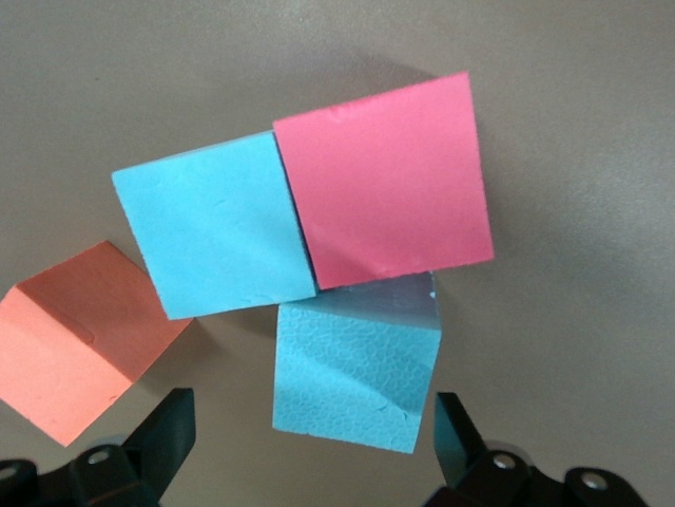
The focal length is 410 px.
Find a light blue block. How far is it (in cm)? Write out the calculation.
Location: (358, 371)
Edge pixels: (275, 356), (435, 364)
Size in the image = √((435 − 275)² + (364 − 356)²) = 160 px
Real size ≈ 6.0 cm
Depth = focal length × real size / size in the image = 410 × 6.0 / 160 = 15.4 cm
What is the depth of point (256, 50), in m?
0.17
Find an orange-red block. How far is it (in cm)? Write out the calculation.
Location: (75, 353)
Edge pixels: (20, 282), (126, 390)
Size in the image = √((126 − 20)² + (390 − 282)²) = 151 px
Real size ≈ 6.1 cm
Depth = focal length × real size / size in the image = 410 × 6.1 / 151 = 16.6 cm
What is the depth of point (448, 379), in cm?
22.3
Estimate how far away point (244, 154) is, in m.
0.13
